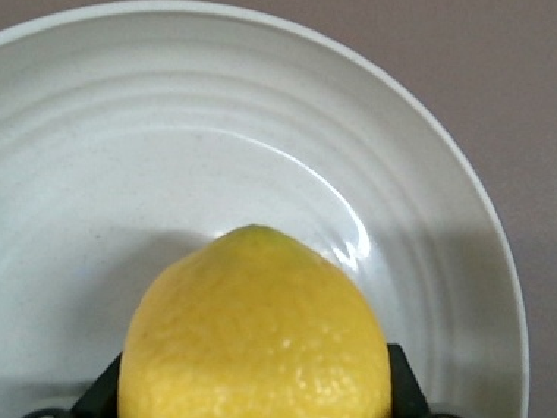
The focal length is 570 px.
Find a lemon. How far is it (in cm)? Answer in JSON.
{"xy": [255, 390], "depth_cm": 10.7}
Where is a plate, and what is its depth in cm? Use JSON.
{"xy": [10, 198], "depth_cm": 14.2}
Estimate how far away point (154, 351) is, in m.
0.12
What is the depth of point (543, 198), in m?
0.21
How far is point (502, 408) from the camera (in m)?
0.17
